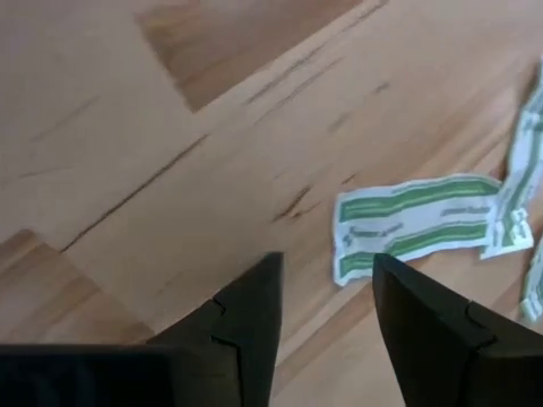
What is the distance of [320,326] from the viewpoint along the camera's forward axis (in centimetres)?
12.1

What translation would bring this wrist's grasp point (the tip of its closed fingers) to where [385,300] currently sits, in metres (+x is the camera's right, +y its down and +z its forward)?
(0.011, 0.004, -0.022)

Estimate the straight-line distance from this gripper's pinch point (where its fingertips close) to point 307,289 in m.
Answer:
0.009

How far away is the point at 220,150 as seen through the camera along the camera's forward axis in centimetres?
8.0

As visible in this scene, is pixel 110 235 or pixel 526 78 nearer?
pixel 110 235

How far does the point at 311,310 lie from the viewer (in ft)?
0.380

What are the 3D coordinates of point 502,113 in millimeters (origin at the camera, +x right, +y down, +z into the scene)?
(78, -30, 119)

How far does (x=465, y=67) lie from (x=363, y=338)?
99 millimetres

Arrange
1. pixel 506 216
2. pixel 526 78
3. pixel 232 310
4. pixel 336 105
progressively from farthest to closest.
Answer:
pixel 506 216, pixel 526 78, pixel 336 105, pixel 232 310

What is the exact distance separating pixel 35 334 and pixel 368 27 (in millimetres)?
99

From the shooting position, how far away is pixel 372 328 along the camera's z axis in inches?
5.37

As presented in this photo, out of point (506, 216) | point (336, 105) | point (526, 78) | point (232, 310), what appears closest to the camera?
point (232, 310)

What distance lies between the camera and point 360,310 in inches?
5.03

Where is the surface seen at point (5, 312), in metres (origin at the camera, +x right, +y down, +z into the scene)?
(-0.052, 0.021, 0.074)

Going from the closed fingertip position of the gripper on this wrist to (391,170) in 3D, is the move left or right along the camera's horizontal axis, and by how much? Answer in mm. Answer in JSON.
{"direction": "right", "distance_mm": 19}

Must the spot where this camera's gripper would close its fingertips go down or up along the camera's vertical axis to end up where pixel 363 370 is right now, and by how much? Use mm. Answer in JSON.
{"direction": "down", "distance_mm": 48}

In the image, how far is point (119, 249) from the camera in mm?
79

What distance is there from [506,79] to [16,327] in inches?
5.79

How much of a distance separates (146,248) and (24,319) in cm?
2.7

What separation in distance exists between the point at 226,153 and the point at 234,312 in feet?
0.111

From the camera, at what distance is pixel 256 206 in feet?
0.295

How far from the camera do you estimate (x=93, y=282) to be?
80 mm

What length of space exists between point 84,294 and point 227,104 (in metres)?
0.051

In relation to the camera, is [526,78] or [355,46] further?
[526,78]

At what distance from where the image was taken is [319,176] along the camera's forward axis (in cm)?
9.5

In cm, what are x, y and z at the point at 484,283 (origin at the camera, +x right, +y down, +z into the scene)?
(10.0, 3.8, 16.5)
